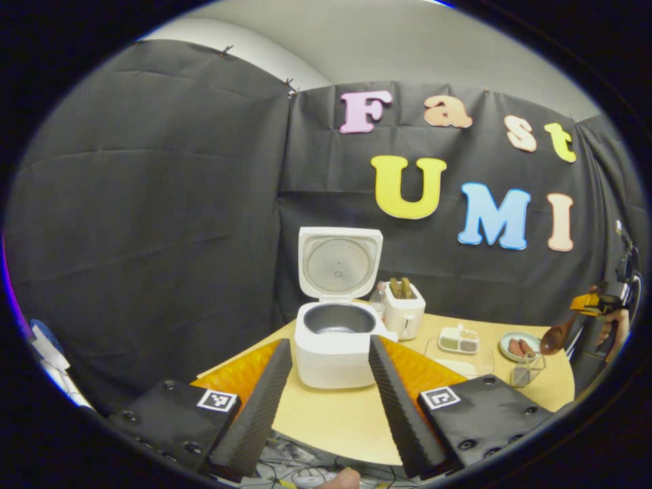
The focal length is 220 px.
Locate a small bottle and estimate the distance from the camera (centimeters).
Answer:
(378, 299), 74.9 centimeters

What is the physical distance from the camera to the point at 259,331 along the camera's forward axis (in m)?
1.229

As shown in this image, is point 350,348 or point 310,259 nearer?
point 350,348

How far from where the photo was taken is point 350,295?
72.6cm

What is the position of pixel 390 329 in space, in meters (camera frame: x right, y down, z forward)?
(0.237, 0.355, 0.719)

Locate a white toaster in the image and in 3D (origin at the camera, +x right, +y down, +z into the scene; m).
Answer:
(404,313), at (0.275, 0.274, 0.688)

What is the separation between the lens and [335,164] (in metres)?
1.122

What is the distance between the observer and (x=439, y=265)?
95.7 centimetres

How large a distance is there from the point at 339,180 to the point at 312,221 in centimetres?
30.2

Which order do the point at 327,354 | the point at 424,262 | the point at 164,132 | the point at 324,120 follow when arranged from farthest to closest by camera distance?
1. the point at 324,120
2. the point at 424,262
3. the point at 164,132
4. the point at 327,354

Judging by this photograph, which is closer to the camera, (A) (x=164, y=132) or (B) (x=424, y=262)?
(A) (x=164, y=132)

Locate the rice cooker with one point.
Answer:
(335, 343)

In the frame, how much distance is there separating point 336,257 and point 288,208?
0.687m

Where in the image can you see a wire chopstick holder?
(527, 371)

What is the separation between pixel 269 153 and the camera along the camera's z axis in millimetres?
1137

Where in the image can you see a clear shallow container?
(460, 352)

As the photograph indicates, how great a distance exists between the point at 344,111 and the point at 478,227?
104.9cm

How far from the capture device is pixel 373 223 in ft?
3.506

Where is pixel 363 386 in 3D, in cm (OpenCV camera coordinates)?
(10.1, 43.5, 46.1)

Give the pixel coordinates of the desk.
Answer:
(340,415)

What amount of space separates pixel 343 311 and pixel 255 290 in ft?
2.229

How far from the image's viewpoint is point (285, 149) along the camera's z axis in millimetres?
1249

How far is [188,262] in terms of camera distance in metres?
0.788
